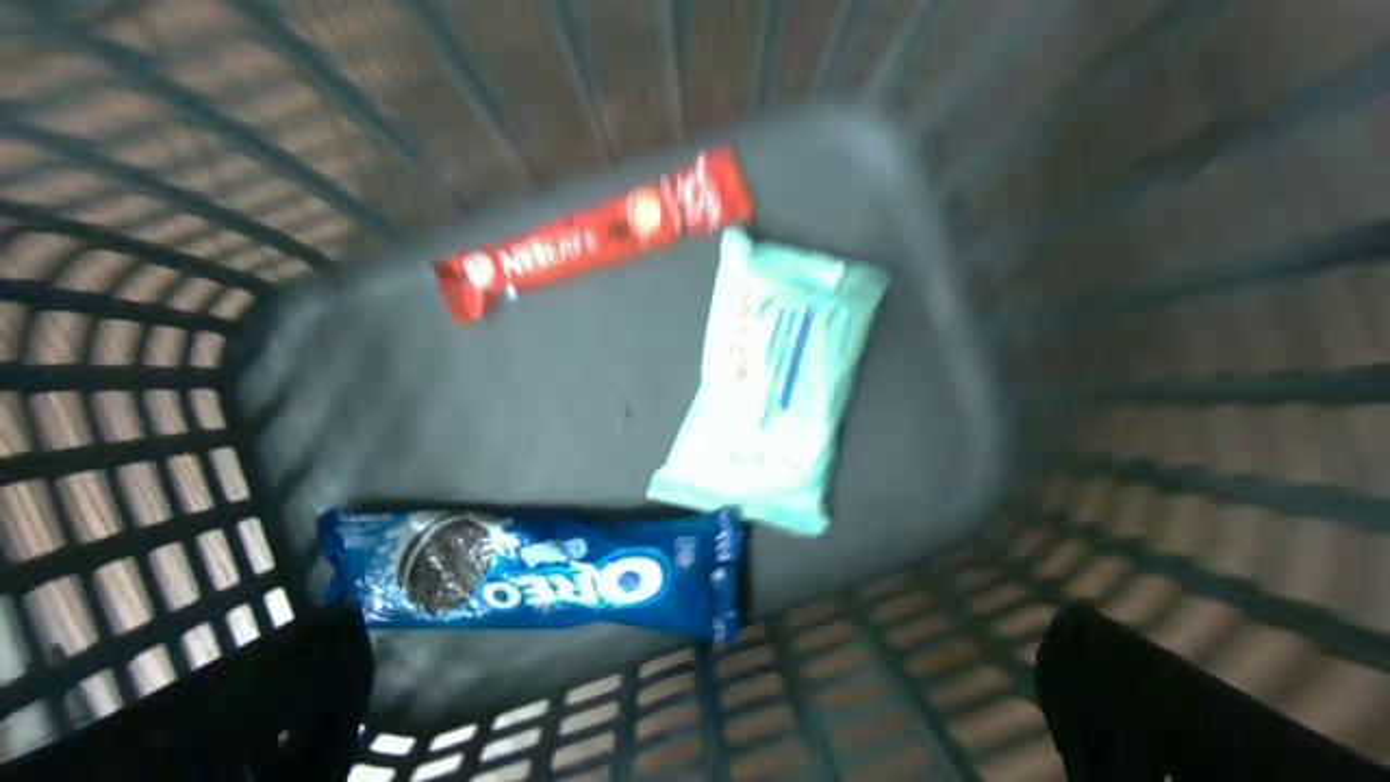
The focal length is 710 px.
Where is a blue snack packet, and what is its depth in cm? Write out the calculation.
Location: (437, 568)
Edges: (333, 574), (737, 574)
Size in the image = 737 − 333 = 404 px
Real size ≈ 19.3 cm
Distance = focal length × real size / size in the image = 710 × 19.3 / 404 = 33.9 cm
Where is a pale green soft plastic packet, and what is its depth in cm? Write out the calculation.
Location: (798, 296)
Edges: (739, 504), (807, 252)
Size in the image = √((807 − 739)² + (504 − 252)²) = 261 px
Real size ≈ 12.3 cm
Distance = focal length × real size / size in the image = 710 × 12.3 / 261 = 33.5 cm
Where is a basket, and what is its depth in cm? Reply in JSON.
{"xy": [1097, 164], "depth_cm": 23.0}
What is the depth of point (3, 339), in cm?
23.8
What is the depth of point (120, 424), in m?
0.28
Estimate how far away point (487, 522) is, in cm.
33.4
